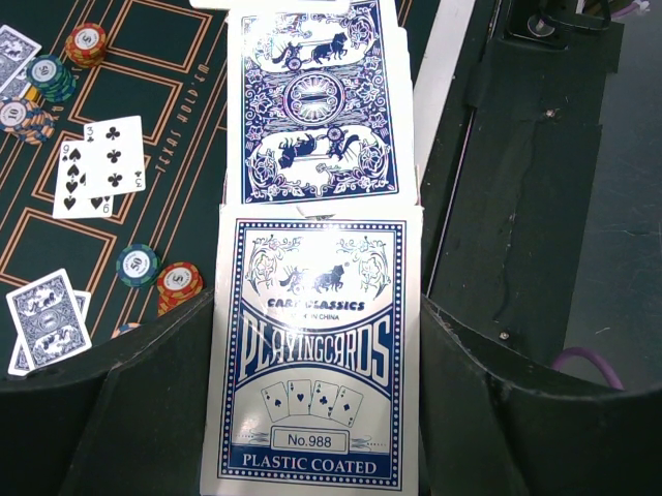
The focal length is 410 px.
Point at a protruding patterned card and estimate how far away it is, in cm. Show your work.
Position in the image: (310, 113)
Edges: (229, 114), (401, 103)
Size in the image = sqrt((401 - 229)^2 + (114 - 103)^2) = 172 px
True size: about 6.1 cm
Depth = focal length * true size / size in the image = 410 * 6.1 / 172 = 14.5 cm
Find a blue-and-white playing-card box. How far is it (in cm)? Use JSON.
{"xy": [314, 382], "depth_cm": 12.2}
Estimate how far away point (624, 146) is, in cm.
42.4
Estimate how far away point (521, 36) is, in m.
0.450
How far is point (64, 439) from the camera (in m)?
0.059
